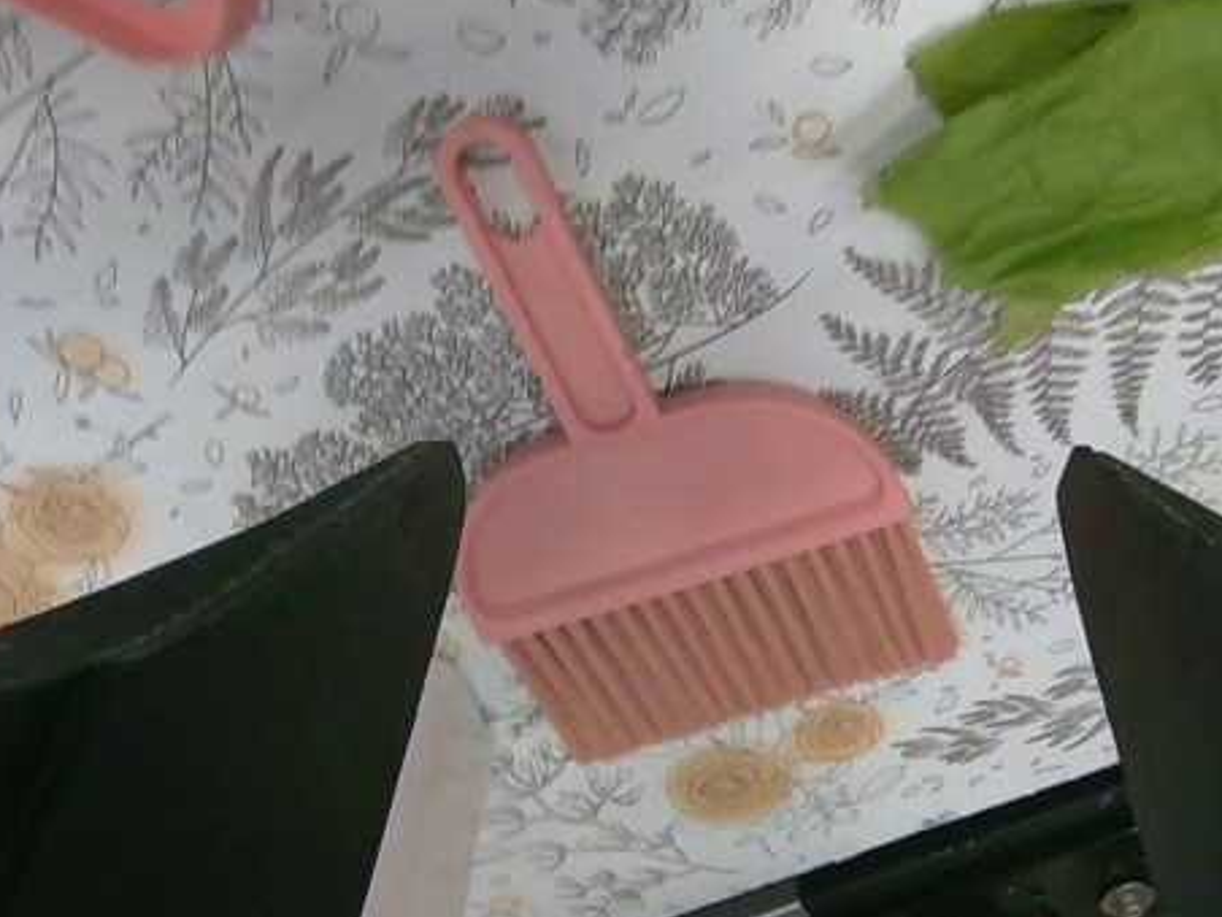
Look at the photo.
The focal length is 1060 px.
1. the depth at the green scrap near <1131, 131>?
Roughly 0.215 m.
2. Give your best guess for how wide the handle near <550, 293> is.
Roughly 0.021 m.
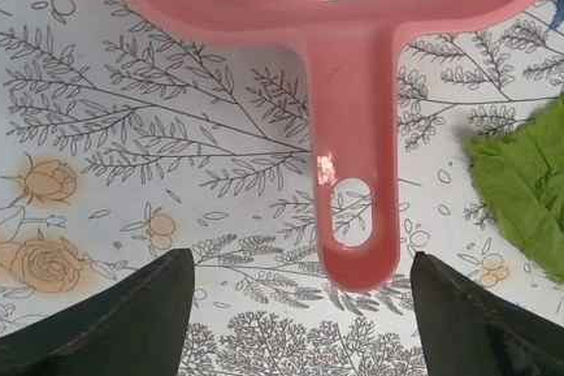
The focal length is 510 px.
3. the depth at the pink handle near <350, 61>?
Roughly 0.147 m.
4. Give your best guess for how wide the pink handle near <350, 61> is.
Roughly 0.025 m.
